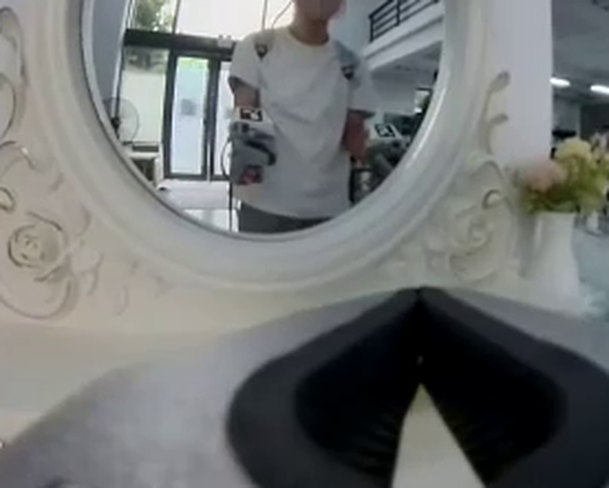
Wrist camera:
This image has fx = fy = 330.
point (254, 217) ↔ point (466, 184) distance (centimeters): 29
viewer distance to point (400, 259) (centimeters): 45
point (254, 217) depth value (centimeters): 43
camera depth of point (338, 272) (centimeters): 43
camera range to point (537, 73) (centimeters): 43
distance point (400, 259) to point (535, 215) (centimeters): 25
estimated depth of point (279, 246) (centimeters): 42
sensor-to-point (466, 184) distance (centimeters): 44
